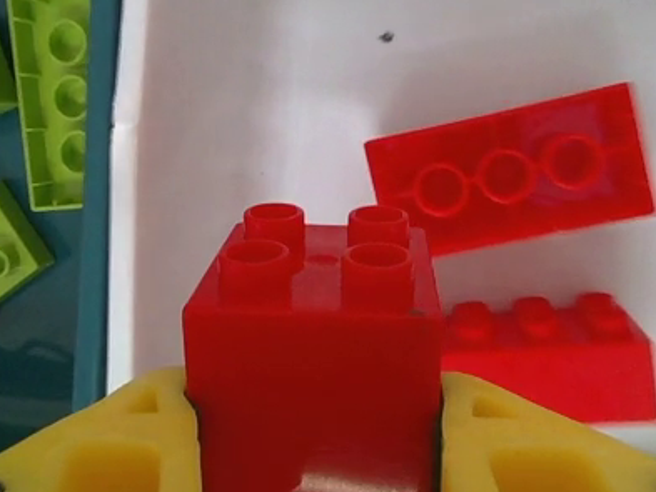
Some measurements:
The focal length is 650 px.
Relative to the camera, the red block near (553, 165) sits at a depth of 154 mm.
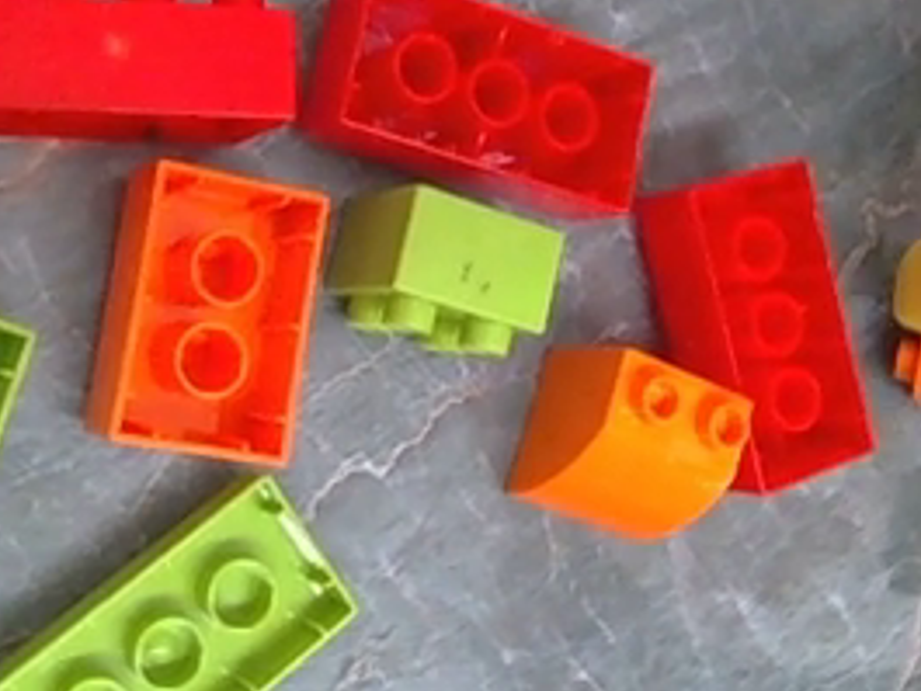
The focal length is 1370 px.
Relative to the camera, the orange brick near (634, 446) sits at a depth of 256 mm.
